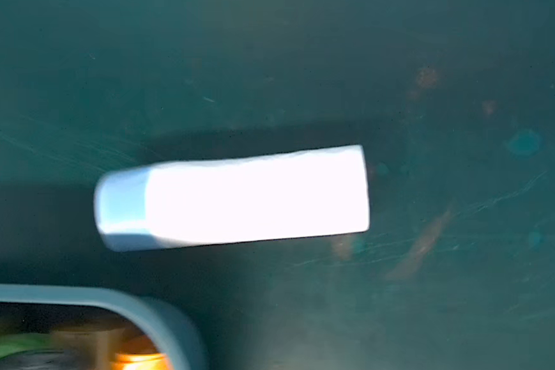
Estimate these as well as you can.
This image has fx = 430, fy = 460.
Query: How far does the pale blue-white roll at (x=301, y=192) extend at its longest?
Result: 14.9 cm
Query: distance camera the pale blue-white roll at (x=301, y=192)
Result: 23.1 cm
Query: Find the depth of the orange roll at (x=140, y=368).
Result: 22.3 cm
